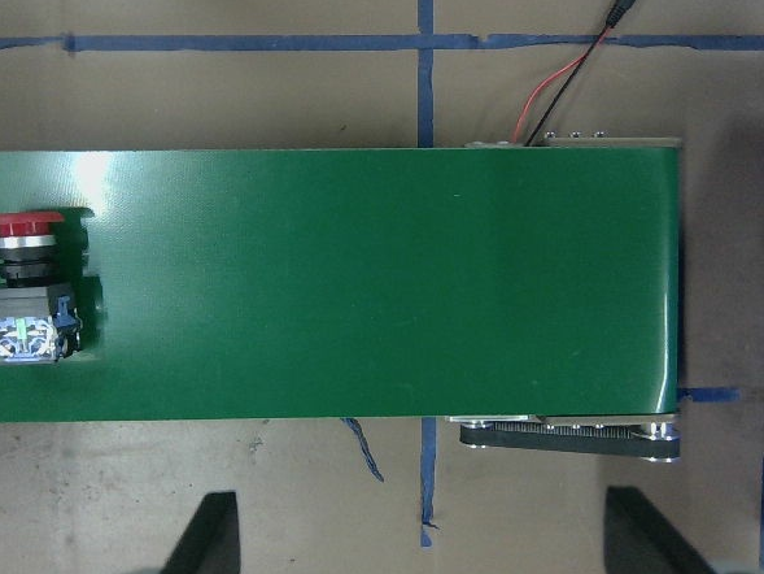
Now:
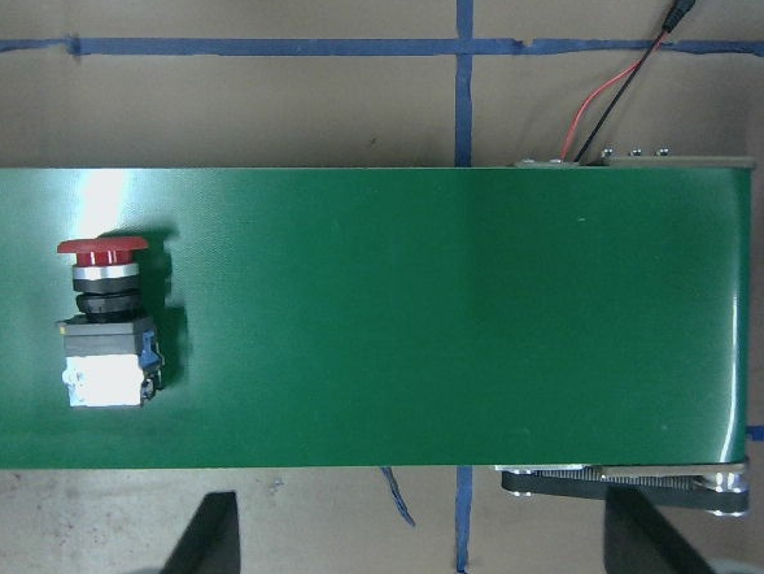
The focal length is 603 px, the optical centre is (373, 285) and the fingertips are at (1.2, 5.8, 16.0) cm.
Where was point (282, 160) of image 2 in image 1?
[258, 144]
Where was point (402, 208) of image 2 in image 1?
[361, 185]
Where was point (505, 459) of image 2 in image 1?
[455, 408]
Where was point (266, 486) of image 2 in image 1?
[246, 445]
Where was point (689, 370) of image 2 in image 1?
[625, 330]
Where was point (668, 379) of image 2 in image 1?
[606, 338]
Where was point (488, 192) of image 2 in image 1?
[438, 171]
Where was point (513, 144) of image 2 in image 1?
[471, 131]
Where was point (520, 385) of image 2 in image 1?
[469, 342]
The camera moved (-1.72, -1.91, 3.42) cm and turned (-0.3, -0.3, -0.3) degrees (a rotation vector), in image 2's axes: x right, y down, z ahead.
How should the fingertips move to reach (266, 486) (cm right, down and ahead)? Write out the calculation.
Same point in image 1: (246, 445)
Lens distortion: small
Corrected for the turn = (246, 445) rotated by (0.3, 0.3, 0.3) degrees = (249, 441)
Shift in y = 441 - 486 = -45 px
Pixels from centre = 441 - 285 = 156 px
Depth = (focal length × move down - pixels from centre × move ahead) / shift = (603 × (-1.91) - 156 × 3.42) / (-45) = (-1151.73 - 533.52) / (-45) = -1685.25 / (-45) = 37.5 cm
Right of the camera = (x - centre x) × depth / focal length = (266 - 373) × 37.5 / 603 = -6.7 cm
Down from the camera = (y - centre y) × depth / focal length = (486 - 285) × 37.5 / 603 = 12.5 cm
Offset = (right, down, depth) - fingertips = (-6.7, 12.5, 37.5) - (1.2, 5.8, 16.0) = (-7.9, 6.7, 21.5) cm
Is that point where the fingertips would close? no
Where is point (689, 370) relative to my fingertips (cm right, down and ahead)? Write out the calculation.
Same point in image 1: (625, 330)
Lens distortion: small
Corrected for the turn = (625, 330) rotated by (0.3, 0.3, 0.3) degrees = (628, 328)
Shift in x = 628 - 689 = -61 px
Pixels from centre = 628 - 373 = 255 px
Depth = (focal length × move right - pixels from centre × move ahead) / shift = (603 × (-1.72) - 255 × 3.42) / (-61) = (-1037.16 - 872.1) / (-61) = -1909.26 / (-61) = 31.3 cm
Right of the camera = (x - centre x) × depth / focal length = (689 - 373) × 31.3 / 603 = 16.4 cm
Down from the camera = (y - centre y) × depth / focal length = (370 - 285) × 31.3 / 603 = 4.4 cm
Offset = (right, down, depth) - fingertips = (16.4, 4.4, 31.3) - (1.2, 5.8, 16.0) = (15.2, -1.4, 15.3) cm
Is that point where the fingertips would close? no
